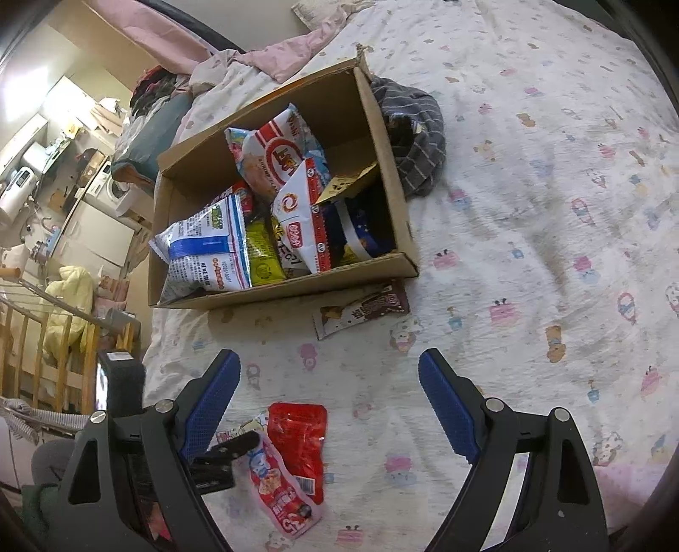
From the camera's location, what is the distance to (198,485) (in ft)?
0.424

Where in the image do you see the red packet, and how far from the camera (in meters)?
(299, 441), 0.199 meters

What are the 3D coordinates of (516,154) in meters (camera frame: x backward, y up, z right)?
(-0.196, 0.133, 0.194)

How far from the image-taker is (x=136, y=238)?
7.151 feet

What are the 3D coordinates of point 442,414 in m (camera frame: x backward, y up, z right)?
(-0.083, -0.049, 0.043)

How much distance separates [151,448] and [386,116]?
32.0cm

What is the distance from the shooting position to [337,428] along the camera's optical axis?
19.4 cm

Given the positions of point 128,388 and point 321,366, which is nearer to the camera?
point 128,388

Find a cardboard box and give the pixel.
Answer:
(390, 169)

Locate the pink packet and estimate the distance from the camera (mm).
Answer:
[279, 488], 174 mm

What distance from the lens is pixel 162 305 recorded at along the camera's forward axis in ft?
0.793

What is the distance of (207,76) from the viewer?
596mm

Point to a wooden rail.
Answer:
(51, 339)

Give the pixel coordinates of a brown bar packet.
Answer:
(360, 310)

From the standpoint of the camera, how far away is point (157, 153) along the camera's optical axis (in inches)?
19.37

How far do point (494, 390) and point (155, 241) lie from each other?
0.340 m

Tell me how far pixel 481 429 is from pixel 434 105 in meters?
0.321

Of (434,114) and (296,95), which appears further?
(434,114)

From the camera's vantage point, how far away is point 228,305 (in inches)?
11.20

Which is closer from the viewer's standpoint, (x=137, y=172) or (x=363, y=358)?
(x=363, y=358)

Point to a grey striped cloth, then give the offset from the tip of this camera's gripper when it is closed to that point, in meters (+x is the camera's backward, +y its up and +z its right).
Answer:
(418,136), offset (-0.080, 0.175, 0.083)

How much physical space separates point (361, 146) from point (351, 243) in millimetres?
146

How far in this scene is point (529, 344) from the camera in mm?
145
